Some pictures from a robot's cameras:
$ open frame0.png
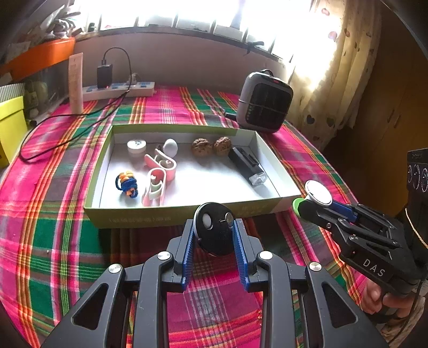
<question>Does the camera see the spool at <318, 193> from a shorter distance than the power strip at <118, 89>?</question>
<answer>Yep</answer>
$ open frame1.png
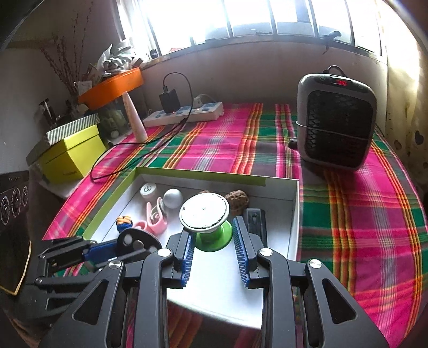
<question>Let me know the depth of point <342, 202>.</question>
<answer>The distance from the camera to point <342, 202> comes out to 15.9 cm.</answer>
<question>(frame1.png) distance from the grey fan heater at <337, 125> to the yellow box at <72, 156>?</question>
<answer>The distance of the grey fan heater at <337, 125> from the yellow box at <72, 156> is about 56.3 cm.</answer>
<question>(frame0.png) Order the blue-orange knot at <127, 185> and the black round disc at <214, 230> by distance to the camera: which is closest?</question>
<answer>Between the blue-orange knot at <127, 185> and the black round disc at <214, 230>, the one that comes first in depth is the black round disc.</answer>
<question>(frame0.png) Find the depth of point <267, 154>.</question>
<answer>The depth of point <267, 154> is 25.4 cm.</answer>
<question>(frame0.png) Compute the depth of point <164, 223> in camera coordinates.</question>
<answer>From the lens, point <164, 223> is about 15.1 cm away.</answer>
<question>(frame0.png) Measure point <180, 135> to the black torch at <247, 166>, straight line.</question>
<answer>The estimated distance from the black torch at <247, 166> to point <180, 135> is 11.2 cm.</answer>
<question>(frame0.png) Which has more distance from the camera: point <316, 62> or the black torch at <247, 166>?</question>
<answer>For the black torch at <247, 166> versus point <316, 62>, the deeper object is point <316, 62>.</answer>
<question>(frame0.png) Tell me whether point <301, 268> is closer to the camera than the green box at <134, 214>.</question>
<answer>Yep</answer>
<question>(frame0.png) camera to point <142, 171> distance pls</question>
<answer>From where the picture was taken, point <142, 171> is about 19.7 cm away.</answer>
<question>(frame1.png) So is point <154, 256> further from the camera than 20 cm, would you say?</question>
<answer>Nope</answer>
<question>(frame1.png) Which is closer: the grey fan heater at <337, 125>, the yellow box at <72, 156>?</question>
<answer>In the comparison between the grey fan heater at <337, 125> and the yellow box at <72, 156>, the closer to the camera is the grey fan heater.</answer>
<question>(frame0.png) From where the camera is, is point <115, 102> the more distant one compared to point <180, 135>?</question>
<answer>Yep</answer>
